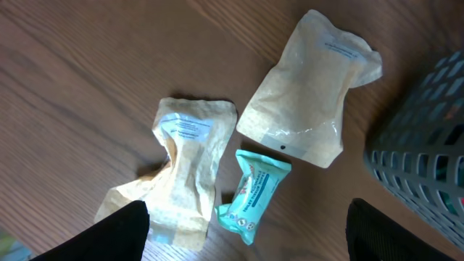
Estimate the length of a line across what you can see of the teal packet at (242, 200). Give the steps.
Real span ≈ 11.9 cm
Endpoints: (227, 229), (266, 156)
Span in pixels = sqrt((266 - 227)^2 + (229 - 156)^2) = 83 px
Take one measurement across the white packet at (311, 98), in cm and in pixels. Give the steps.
Real span ≈ 21.0 cm
Endpoints: (280, 151), (352, 33)
Span in pixels = sqrt((352 - 280)^2 + (151 - 33)^2) = 138 px
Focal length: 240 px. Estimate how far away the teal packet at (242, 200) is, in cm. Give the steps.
Depth = focal length * real span / span in pixels = 240 * 11.9 / 83 = 34.4 cm
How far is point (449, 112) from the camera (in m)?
0.232
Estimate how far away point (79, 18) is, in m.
0.362
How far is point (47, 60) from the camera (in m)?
0.360
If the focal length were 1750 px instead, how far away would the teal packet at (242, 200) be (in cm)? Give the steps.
Depth = focal length * real span / span in pixels = 1750 * 11.9 / 83 = 250.9 cm
